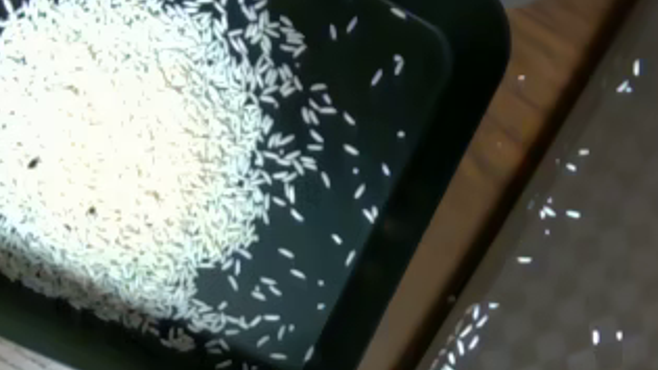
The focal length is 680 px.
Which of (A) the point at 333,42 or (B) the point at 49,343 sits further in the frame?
(A) the point at 333,42

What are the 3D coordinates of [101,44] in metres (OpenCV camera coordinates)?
(-0.088, -0.054, 0.269)

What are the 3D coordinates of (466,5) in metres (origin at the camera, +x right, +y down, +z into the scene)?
(0.051, -0.066, 0.259)

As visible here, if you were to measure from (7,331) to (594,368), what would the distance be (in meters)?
0.244

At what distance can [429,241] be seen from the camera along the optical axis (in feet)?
0.949

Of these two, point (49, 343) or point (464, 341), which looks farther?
point (464, 341)

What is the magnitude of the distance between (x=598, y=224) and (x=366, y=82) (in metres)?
0.118

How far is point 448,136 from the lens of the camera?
0.273 m

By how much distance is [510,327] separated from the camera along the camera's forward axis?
29.0 cm

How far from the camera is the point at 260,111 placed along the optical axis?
277mm

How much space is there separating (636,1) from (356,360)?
0.192m

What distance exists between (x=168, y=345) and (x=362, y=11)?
157 millimetres

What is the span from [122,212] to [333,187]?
85 mm

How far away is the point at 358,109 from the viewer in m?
0.281

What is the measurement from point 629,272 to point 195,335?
0.190 m

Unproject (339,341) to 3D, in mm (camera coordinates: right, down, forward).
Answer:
(4, 64, 273)

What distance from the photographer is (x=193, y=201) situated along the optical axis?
27.4 centimetres

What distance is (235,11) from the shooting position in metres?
0.275

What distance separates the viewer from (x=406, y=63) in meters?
0.283

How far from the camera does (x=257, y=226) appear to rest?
277 millimetres
